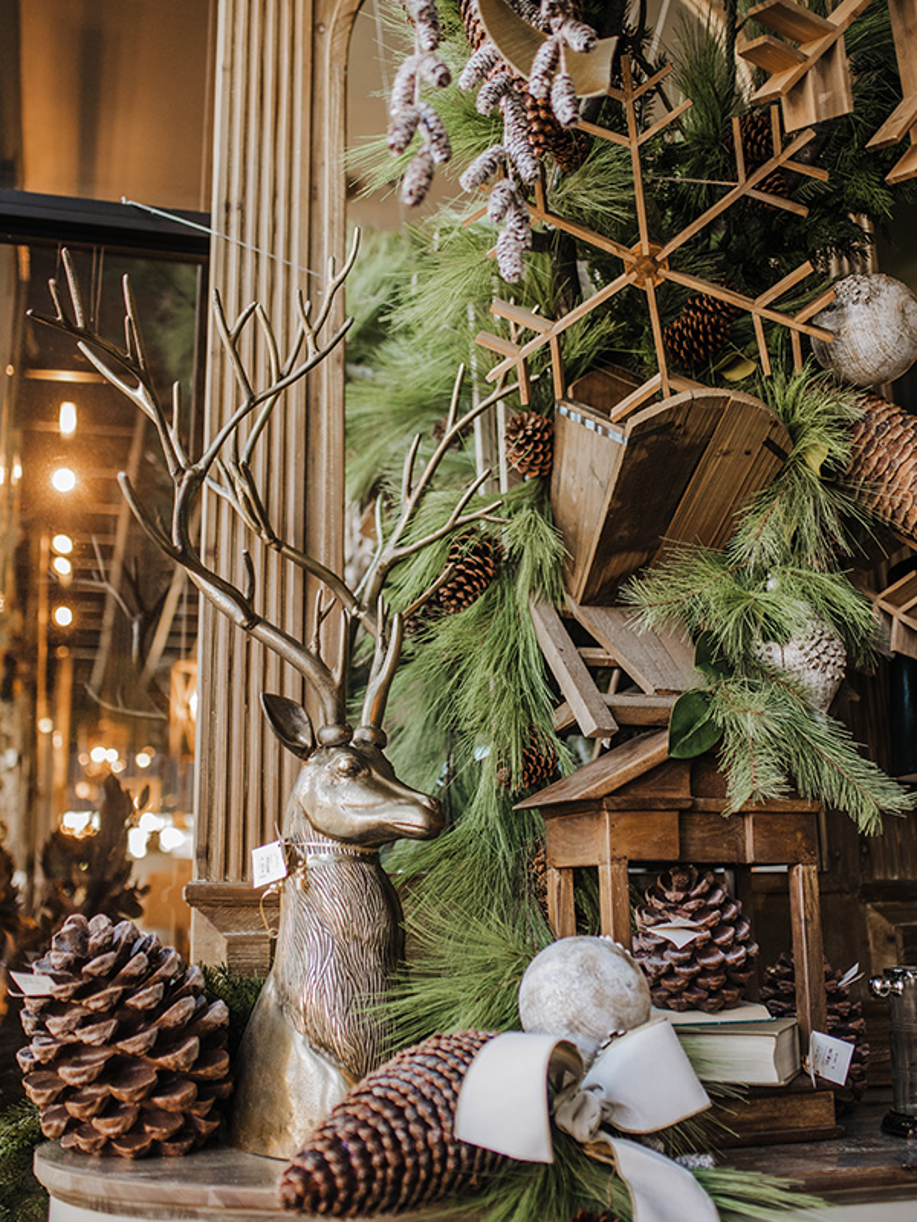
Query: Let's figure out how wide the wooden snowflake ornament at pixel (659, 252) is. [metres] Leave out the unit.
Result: 0.34
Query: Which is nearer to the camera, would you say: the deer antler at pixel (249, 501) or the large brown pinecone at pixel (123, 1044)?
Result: large brown pinecone
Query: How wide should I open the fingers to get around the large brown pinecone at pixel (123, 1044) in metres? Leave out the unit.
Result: 0.16
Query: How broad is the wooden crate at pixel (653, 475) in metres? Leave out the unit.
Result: 0.21
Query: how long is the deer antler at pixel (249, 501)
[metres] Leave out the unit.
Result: 0.44
